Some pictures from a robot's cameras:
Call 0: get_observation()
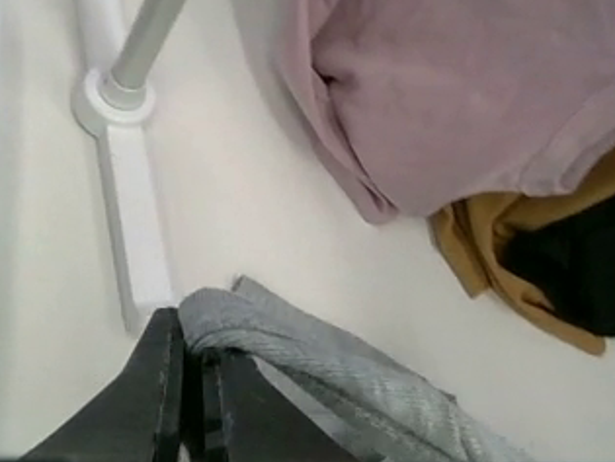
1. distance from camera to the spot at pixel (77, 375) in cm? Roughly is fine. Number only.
47
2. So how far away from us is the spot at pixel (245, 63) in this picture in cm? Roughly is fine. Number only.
65
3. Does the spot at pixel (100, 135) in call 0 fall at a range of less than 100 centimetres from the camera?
yes
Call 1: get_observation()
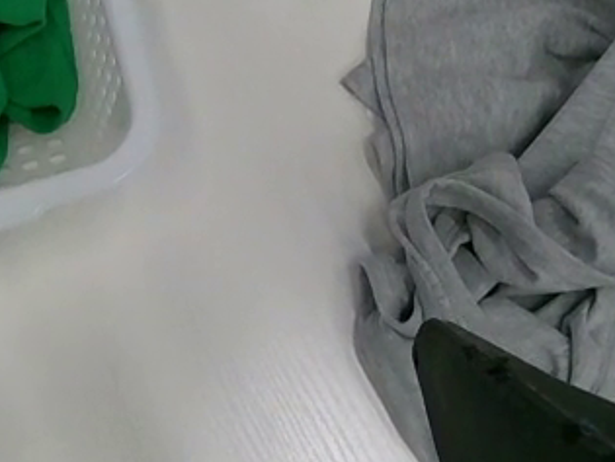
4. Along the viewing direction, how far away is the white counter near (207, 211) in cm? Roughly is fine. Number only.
42
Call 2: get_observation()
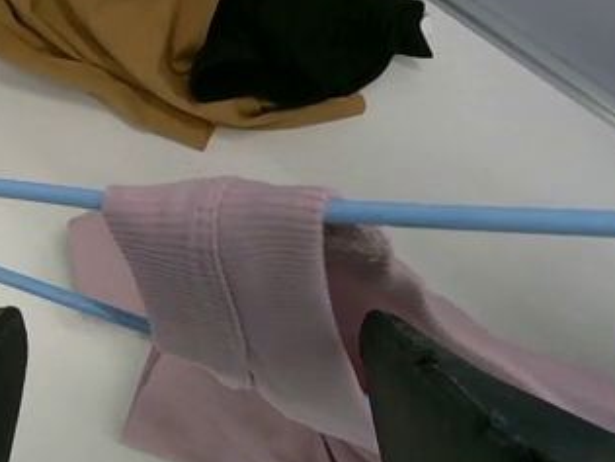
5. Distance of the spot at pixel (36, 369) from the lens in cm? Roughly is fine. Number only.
45
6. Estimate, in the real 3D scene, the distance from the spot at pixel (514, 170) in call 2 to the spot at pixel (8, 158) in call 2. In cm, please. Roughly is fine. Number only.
37
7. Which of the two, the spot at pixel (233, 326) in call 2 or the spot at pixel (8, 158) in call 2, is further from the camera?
spot at pixel (8, 158) in call 2
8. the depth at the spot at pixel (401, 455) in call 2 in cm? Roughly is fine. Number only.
13
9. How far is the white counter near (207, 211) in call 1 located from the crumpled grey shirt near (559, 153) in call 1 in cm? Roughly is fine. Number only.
19
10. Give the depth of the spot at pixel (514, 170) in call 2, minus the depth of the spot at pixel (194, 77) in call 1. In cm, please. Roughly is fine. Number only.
16
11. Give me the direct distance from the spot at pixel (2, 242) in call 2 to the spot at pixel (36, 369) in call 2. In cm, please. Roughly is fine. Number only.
9
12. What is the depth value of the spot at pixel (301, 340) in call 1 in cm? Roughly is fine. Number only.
41
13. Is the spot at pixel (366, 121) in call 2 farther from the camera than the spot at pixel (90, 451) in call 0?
yes
